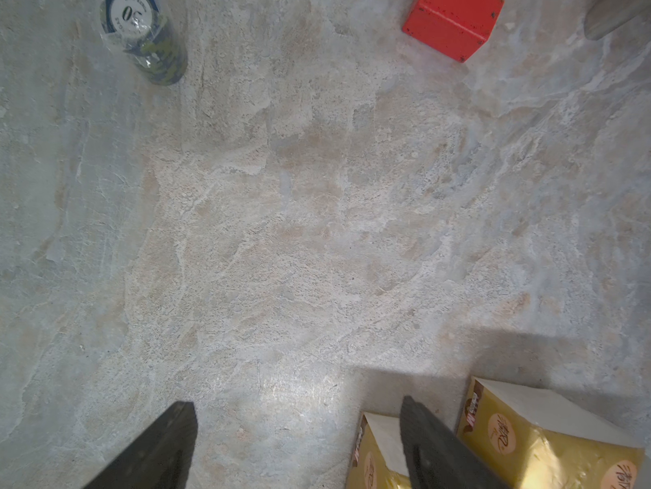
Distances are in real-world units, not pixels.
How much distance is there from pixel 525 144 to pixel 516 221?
6.0 cm

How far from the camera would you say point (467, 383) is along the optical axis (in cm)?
25.8

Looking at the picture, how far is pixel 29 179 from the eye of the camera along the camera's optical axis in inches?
7.85

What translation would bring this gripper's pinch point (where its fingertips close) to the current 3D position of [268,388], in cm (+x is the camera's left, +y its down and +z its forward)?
(4.3, 6.6, 14.2)

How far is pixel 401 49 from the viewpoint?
0.231 metres

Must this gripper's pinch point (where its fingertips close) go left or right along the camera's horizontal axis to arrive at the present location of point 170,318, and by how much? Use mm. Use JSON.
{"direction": "left", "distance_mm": 125}

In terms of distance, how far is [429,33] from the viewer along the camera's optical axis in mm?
223

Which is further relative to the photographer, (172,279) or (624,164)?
(624,164)

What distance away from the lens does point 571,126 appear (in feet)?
0.828

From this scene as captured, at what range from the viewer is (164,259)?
0.217 metres

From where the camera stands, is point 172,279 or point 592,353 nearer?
point 172,279

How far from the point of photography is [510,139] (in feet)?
0.812

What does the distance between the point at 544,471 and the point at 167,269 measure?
307 millimetres

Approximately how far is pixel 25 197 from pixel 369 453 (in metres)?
0.337

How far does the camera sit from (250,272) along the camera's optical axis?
227 mm

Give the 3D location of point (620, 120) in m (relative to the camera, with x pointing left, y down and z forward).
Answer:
(-0.245, -0.097, 0.257)

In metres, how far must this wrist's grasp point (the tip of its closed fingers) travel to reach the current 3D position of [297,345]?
0.147

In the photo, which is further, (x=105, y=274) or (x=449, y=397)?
(x=449, y=397)

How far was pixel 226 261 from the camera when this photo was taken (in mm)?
224

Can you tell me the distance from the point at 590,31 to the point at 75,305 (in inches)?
18.61

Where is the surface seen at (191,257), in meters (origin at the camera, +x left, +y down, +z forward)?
(0.114, 0.011, 0.220)

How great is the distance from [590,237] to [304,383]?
279 mm

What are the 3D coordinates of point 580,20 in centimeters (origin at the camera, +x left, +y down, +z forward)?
(-20.2, -16.7, 24.7)

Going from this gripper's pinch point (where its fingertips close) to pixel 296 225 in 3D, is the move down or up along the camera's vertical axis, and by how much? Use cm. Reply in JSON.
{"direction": "up", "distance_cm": 6.8}

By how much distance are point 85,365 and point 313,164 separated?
25.3 centimetres
